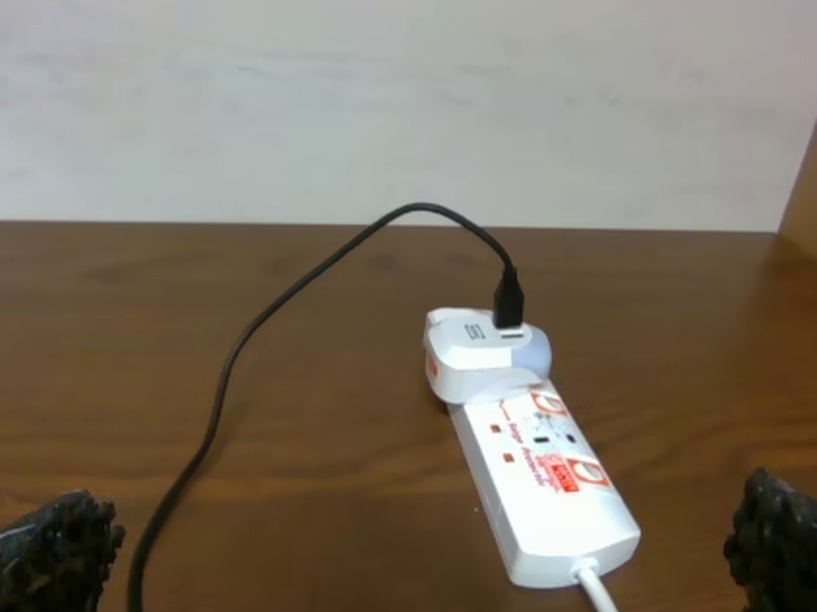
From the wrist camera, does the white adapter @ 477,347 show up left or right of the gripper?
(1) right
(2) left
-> (1) right
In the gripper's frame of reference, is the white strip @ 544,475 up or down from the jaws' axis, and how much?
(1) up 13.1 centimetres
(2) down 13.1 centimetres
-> (2) down 13.1 centimetres
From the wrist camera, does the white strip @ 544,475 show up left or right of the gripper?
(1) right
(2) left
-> (1) right
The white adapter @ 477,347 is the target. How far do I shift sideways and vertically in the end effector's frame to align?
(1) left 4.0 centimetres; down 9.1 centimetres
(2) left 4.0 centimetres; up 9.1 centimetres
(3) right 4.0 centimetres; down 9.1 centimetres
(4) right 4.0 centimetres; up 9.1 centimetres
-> (3) right 4.0 centimetres; down 9.1 centimetres
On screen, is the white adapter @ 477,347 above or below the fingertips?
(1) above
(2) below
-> (1) above
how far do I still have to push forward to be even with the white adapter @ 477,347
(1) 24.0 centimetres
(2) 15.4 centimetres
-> (1) 24.0 centimetres
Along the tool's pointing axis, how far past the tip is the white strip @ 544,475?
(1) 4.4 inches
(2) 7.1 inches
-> (2) 7.1 inches
